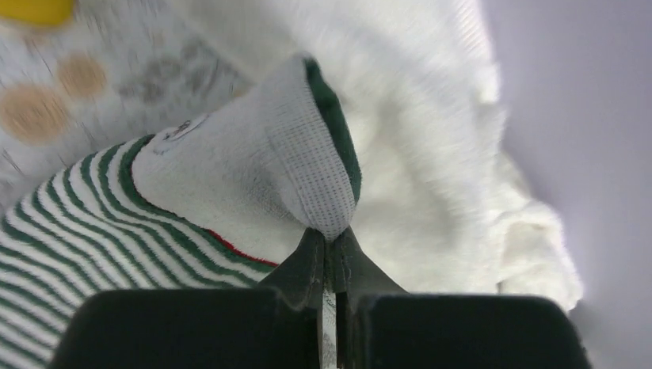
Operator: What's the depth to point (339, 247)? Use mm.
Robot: 113 mm or so.
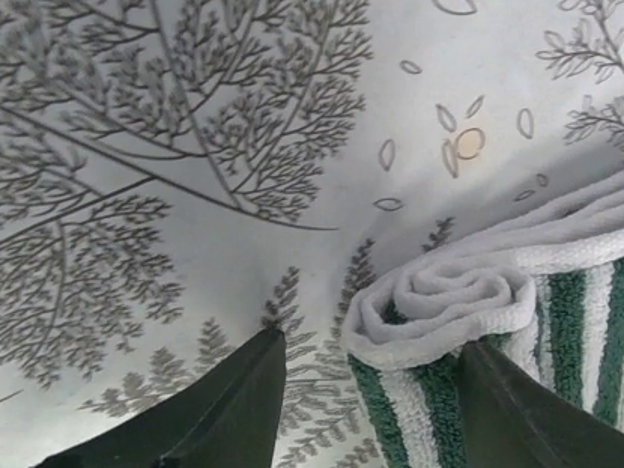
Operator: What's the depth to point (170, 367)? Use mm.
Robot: 145 mm or so.
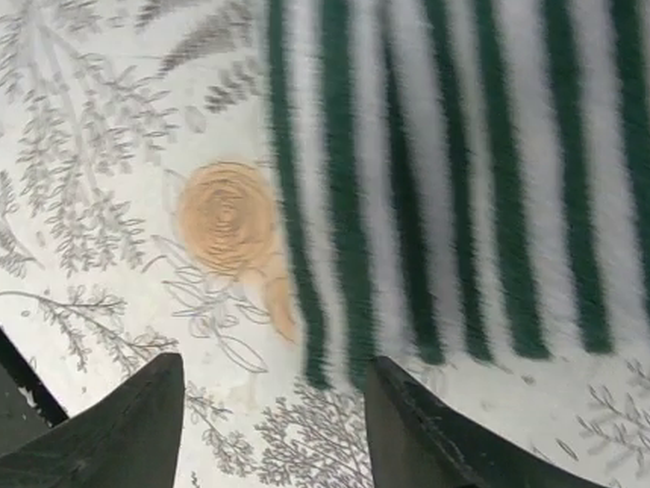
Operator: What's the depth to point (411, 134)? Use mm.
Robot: 187 mm or so.
